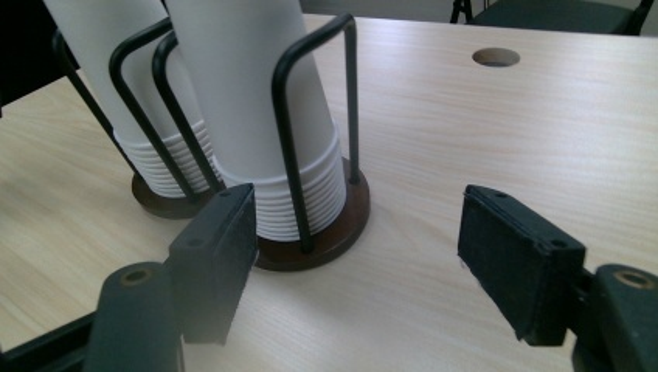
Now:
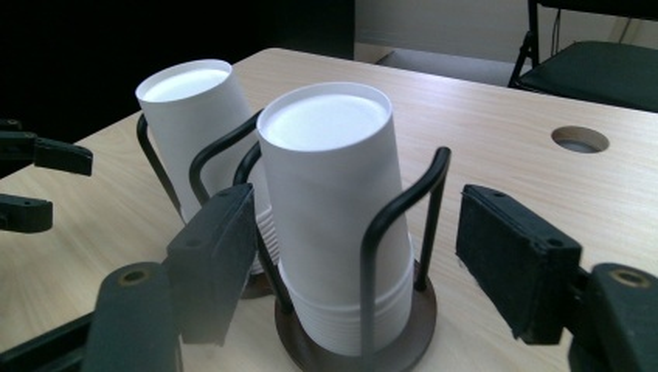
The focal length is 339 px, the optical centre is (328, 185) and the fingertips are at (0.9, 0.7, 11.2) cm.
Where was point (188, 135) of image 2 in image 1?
[103, 33]
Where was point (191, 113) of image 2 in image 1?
[102, 7]
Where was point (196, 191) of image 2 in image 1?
[120, 91]
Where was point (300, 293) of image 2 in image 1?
[232, 177]
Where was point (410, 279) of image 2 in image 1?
[337, 159]
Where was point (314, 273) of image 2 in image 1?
[239, 146]
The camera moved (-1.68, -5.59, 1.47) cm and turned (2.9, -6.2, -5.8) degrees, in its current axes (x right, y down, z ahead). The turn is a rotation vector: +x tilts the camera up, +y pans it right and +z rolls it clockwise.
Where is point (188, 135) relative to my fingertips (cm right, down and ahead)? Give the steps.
In image 1: (103, 33)
Lens distortion: small
Corrected for the turn = (103, 33) rotated by (-2.9, 6.2, 5.8) degrees = (170, 43)
Parallax in y = 43 - 135 = -92 px
Pixels from centre = 43 - 185 = -142 px
Depth = (focal length * move down - pixels from centre * move ahead) / parallax = (339 * (-5.59) - (-142) * 1.47) / (-92) = (-1895.01 - (-208.74)) / (-92) = -1686.27 / (-92) = 18.3 cm
Right of the camera = (x - centre x) * depth / focal length = (188 - 328) * 18.3 / 339 = -7.6 cm
Down from the camera = (y - centre y) * depth / focal length = (135 - 185) * 18.3 / 339 = -2.7 cm
From the fingertips = (right, down, depth) - fingertips = (-7.6, -2.7, 18.3) - (0.9, 0.7, 11.2) = (-8.5, -3.4, 7.1) cm
Between the fingers? no
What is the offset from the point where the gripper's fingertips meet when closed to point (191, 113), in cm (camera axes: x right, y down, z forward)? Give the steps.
In image 1: (102, 7)
Lens distortion: small
Corrected for the turn = (102, 7) rotated by (-2.9, 6.2, 5.8) degrees = (173, 20)
Parallax in y = 20 - 113 = -93 px
Pixels from centre = 20 - 185 = -165 px
Depth = (focal length * move down - pixels from centre * move ahead) / parallax = (339 * (-5.59) - (-165) * 1.47) / (-93) = (-1895.01 - (-242.55)) / (-93) = -1652.46 / (-93) = 17.8 cm
Right of the camera = (x - centre x) * depth / focal length = (191 - 328) * 17.8 / 339 = -7.2 cm
Down from the camera = (y - centre y) * depth / focal length = (113 - 185) * 17.8 / 339 = -3.8 cm
From the fingertips = (right, down, depth) - fingertips = (-7.2, -3.8, 17.8) - (0.9, 0.7, 11.2) = (-8.1, -4.5, 6.6) cm
Between the fingers? no
